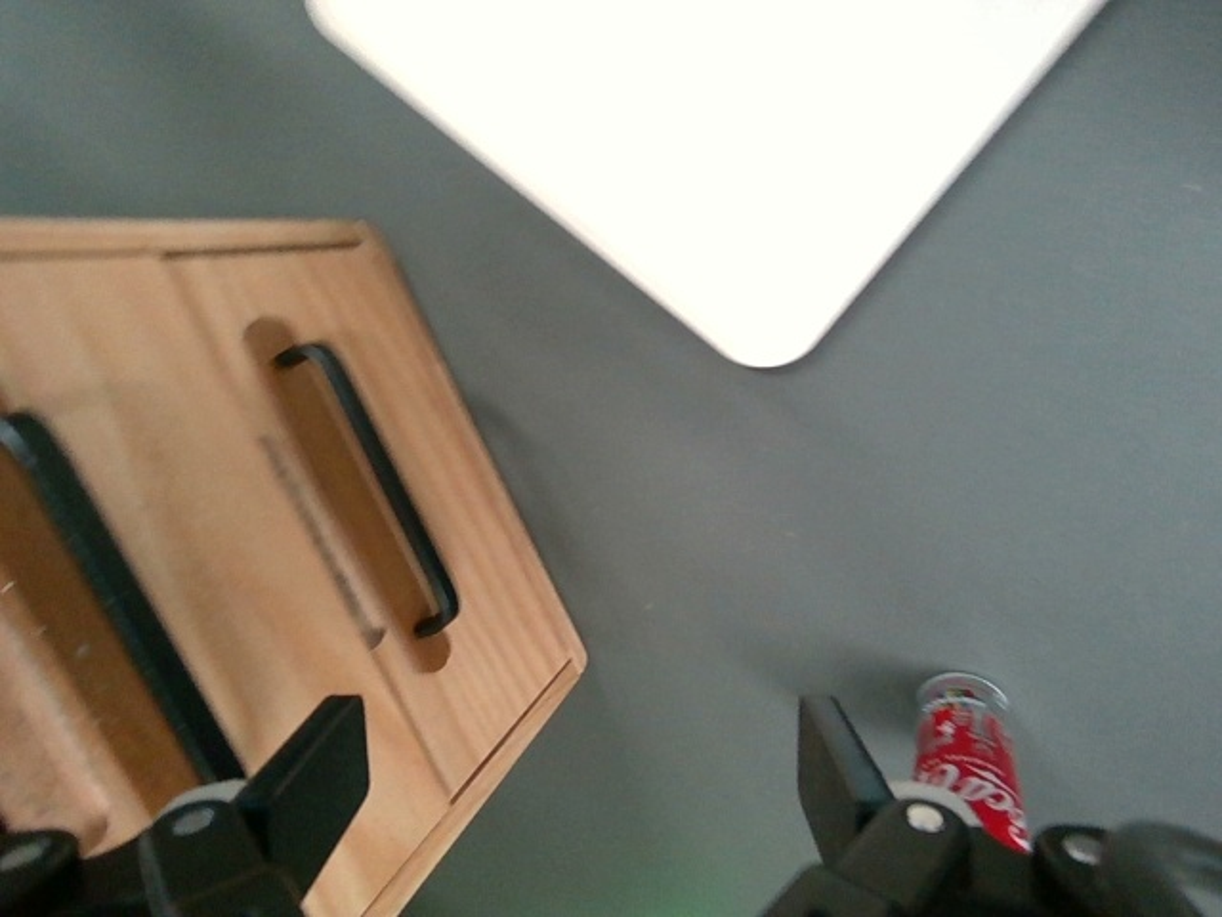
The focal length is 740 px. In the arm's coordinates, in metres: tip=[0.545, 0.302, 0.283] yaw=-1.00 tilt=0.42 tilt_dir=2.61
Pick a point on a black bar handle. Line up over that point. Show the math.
Black bar handle: pixel (27, 440)
Going straight down, the gripper lands at: (797, 396)
Gap right in the image ≈ -0.210 m
Gap up in the image ≈ 0.034 m (as if seen from straight overhead; perspective puts the point's pixel below the landing spot)
Image right, in the arm's axes = (cos(yaw), sin(yaw)) = (cos(-1.00), sin(-1.00)) = (0.540, -0.841)
Image up, in the arm's axes = (-sin(yaw), cos(yaw)) = (0.841, 0.540)
Move = gap right × image right + gap up × image up = -0.210 × (0.540, -0.841) + 0.034 × (0.841, 0.540) = (-0.085, 0.195) m
New position = tip + move = (0.545, 0.302) + (-0.085, 0.195) = (0.460, 0.497) m
Distance to move = √((-0.085)² + 0.195²) = 0.213 m
Lined up before moving (within 0.02 m)? 0.213 ≥ 0.02, so no
